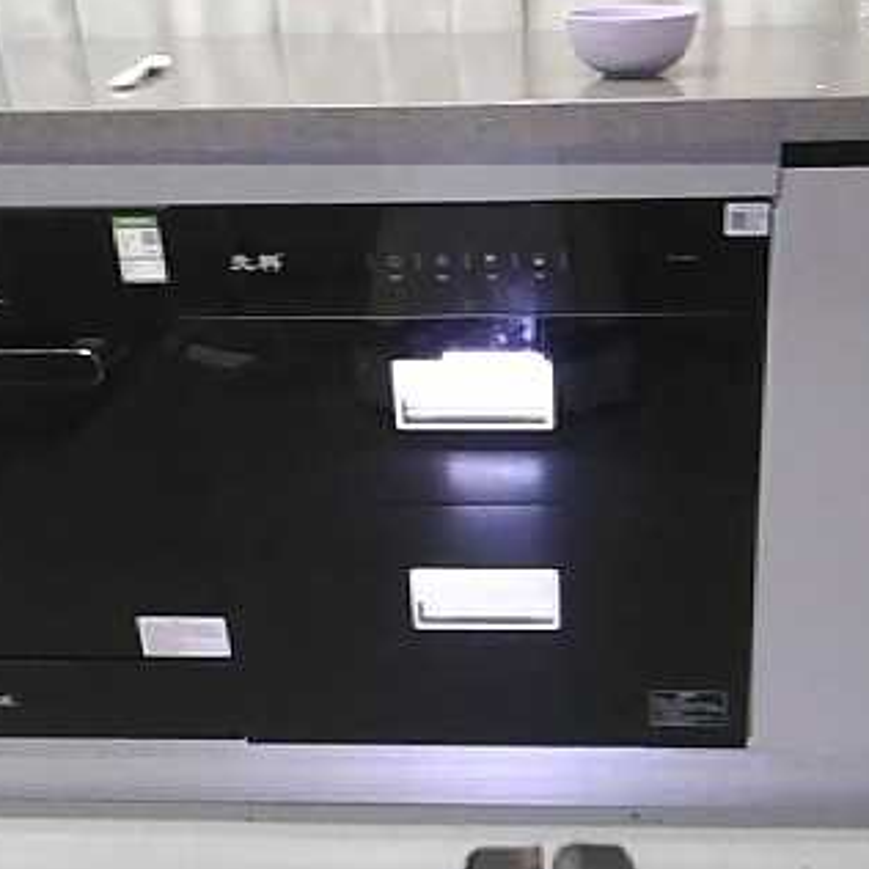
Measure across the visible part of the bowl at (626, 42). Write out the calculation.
Actual size ≈ 11.1 cm
Opposite edges: (573, 42), (688, 42)
Size in the image = 688 − 573 = 115 px
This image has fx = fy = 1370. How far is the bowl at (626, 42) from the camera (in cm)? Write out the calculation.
Distance = focal length × actual size / size in the image = 1370 × 11.1 / 115 = 132.2 cm
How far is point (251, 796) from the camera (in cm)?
166.6
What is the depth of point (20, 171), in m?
1.31
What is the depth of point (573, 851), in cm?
11.5
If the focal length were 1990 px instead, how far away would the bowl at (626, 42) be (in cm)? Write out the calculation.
Distance = focal length × actual size / size in the image = 1990 × 11.1 / 115 = 192.1 cm
